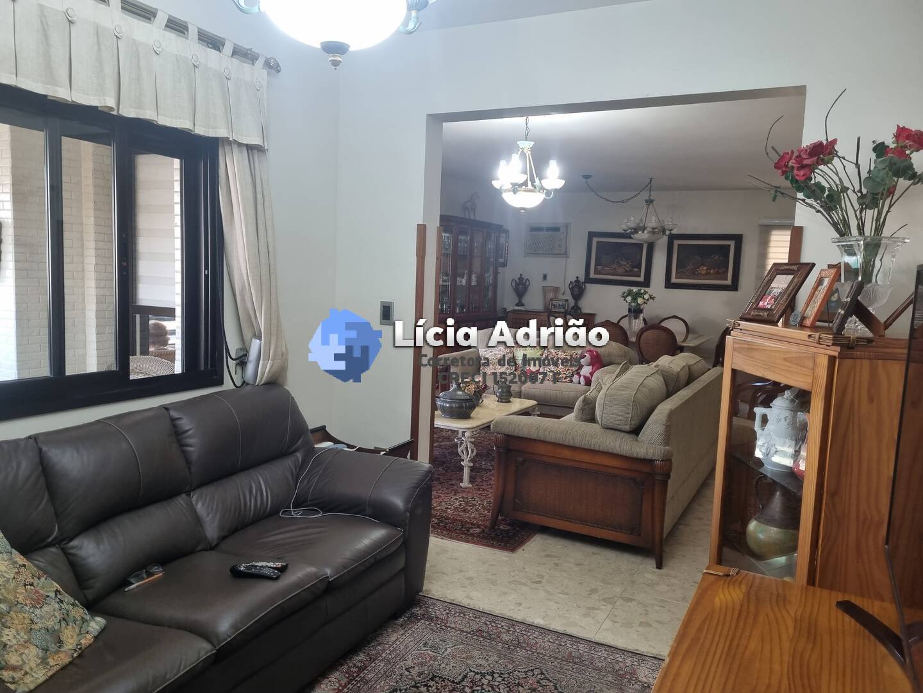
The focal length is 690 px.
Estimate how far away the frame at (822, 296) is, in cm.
232.2
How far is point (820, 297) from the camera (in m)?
2.31
